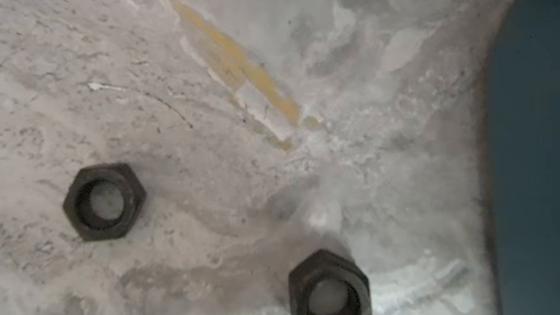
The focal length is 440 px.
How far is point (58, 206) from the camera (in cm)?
12.0
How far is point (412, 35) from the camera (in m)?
0.130
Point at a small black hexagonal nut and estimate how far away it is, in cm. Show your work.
Location: (328, 287)
Edge pixels: (290, 304), (369, 296)
Apparent size = √((369 − 290)² + (304 − 296)²) = 79 px
Real size ≈ 2.1 cm
Depth = focal length × real size ÷ apparent size = 440 × 2.1 ÷ 79 = 11.7 cm
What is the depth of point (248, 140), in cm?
12.5
